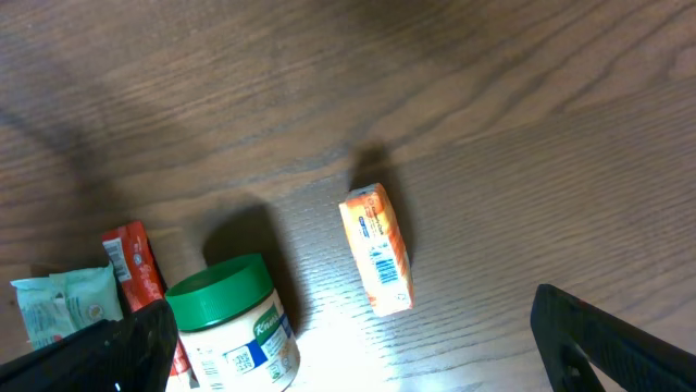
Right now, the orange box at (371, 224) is 11.3 cm from the gripper tips.
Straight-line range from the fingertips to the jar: 13.9 cm.
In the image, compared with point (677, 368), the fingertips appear higher.
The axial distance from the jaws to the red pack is 15.3 cm.
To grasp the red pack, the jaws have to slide left.
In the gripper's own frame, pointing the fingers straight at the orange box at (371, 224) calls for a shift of 1.5 cm right and 3.0 cm down.
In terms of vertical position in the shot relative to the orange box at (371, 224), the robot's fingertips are further down.
